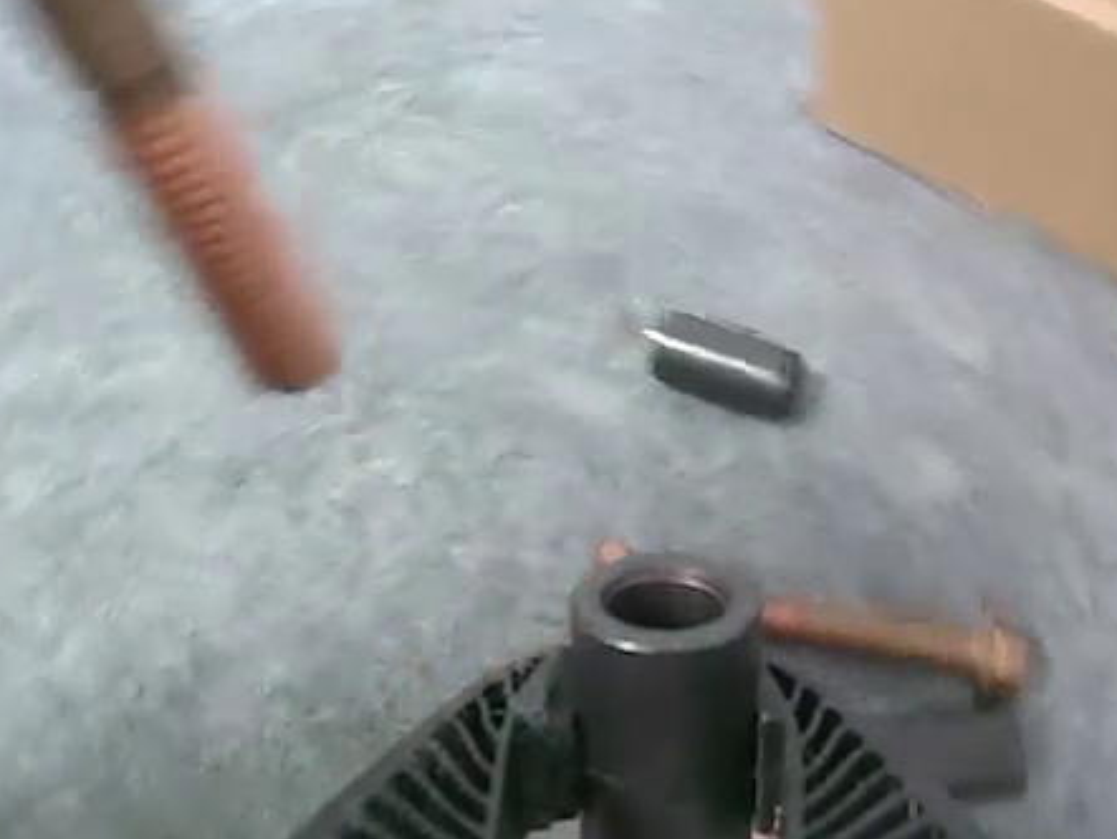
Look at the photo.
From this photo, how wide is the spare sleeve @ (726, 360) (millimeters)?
~19 mm.
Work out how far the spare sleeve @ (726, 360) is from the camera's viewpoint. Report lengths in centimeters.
~26.8 cm.
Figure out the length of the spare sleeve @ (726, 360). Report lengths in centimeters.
~4.1 cm.
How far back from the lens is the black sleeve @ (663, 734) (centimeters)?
~11.4 cm.
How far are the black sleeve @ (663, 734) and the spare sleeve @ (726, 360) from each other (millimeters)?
~164 mm.
